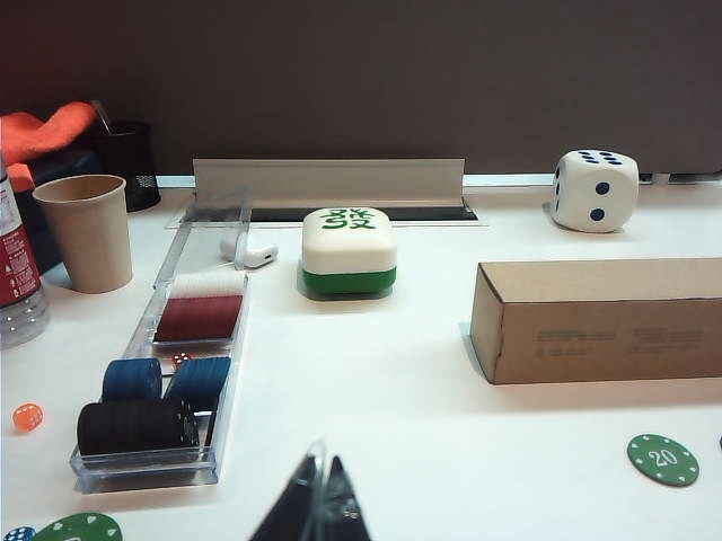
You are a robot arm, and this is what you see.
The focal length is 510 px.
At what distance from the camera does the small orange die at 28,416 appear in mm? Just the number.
321
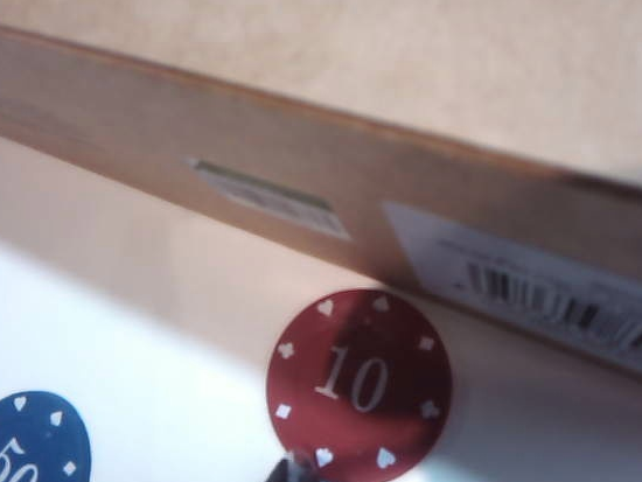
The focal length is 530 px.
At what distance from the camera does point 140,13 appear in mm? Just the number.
65
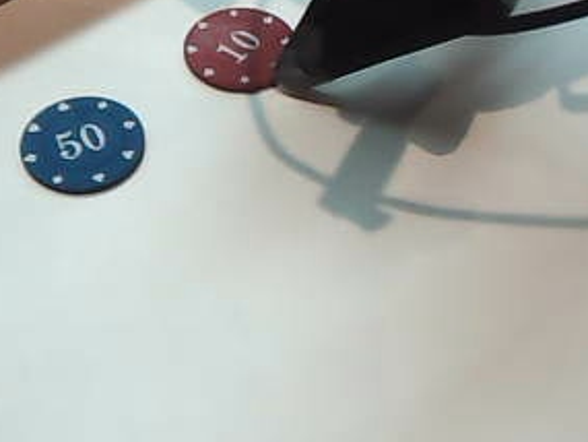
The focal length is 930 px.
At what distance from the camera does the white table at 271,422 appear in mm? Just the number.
235
